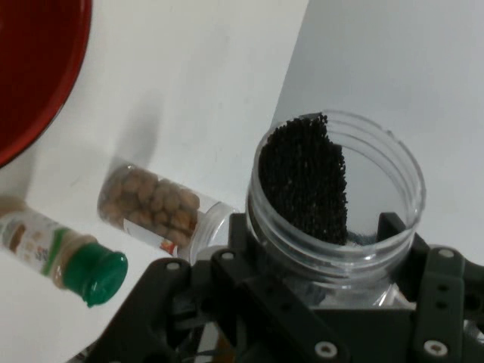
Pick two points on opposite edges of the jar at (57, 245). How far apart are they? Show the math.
True span ~ 3.3 cm
Endpoints: (41, 273), (68, 228)
Apparent span = sqrt((68 - 41)**2 + (273 - 228)**2) = 52 px
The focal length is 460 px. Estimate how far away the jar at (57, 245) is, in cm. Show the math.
Distance from the camera = focal length * true span / apparent span = 460 * 3.3 / 52 = 29.2 cm
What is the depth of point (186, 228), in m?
0.402
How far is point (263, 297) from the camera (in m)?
0.111
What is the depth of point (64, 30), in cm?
25.1
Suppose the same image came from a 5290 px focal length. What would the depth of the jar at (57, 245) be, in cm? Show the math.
Distance from the camera = focal length * true span / apparent span = 5290 * 3.3 / 52 = 335.7 cm
